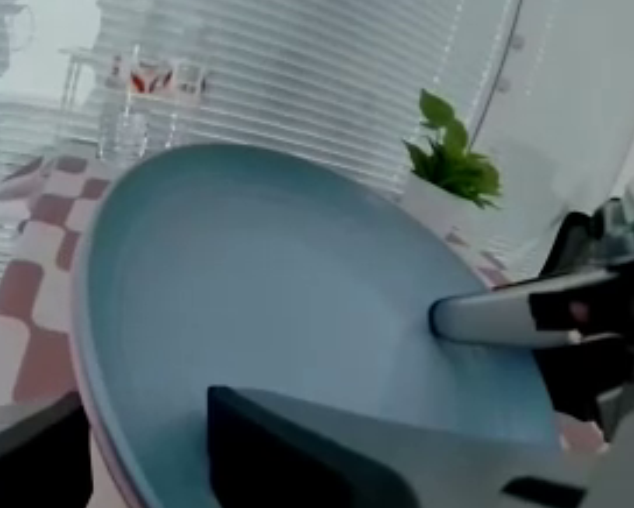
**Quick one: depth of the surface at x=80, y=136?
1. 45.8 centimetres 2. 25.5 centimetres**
1

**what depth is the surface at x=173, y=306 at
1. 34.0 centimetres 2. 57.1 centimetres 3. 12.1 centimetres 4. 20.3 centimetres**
3

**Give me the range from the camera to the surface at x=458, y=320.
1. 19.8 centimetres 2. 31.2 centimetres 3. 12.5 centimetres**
1

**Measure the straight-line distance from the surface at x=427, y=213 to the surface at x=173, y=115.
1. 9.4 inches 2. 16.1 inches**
2

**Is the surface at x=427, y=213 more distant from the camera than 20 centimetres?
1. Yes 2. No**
1

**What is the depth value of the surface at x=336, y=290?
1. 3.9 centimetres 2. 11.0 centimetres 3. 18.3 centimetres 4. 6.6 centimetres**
3

